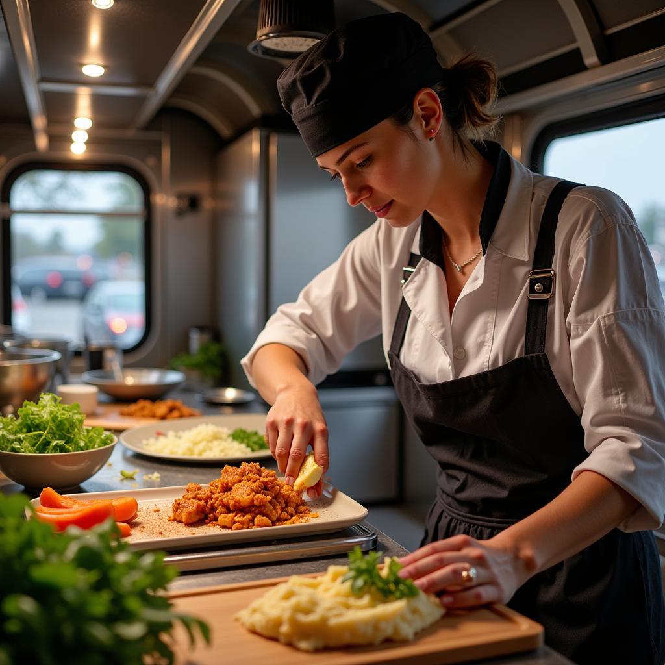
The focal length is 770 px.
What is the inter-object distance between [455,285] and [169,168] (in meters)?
3.69

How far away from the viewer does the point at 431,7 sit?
317 cm

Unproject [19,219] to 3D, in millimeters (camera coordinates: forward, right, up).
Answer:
(4934, -2013, 724)

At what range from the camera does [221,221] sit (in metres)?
5.12

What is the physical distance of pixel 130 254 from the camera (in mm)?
5246

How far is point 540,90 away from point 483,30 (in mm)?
352

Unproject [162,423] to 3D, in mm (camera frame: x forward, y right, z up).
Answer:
(2461, -544, -292)

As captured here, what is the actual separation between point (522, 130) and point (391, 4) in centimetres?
78

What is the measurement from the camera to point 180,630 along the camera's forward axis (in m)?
1.07

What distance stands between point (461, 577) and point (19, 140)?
4589 mm

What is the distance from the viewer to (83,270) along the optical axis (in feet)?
17.3

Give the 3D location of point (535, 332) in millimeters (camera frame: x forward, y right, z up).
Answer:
(1621, 428, -1)

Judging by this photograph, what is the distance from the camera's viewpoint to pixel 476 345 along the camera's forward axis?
174 cm

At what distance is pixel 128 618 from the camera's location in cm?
84

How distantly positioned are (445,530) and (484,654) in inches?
31.6

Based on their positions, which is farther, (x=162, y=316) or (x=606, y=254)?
(x=162, y=316)

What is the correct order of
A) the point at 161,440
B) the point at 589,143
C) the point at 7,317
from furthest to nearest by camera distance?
the point at 7,317, the point at 589,143, the point at 161,440

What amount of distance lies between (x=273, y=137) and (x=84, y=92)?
1059 millimetres

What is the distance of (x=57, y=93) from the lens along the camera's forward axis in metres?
3.77

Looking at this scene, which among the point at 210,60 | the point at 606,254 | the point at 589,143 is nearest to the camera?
the point at 606,254

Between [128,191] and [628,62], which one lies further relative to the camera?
[128,191]

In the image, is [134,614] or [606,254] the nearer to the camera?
[134,614]

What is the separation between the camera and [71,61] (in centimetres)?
309
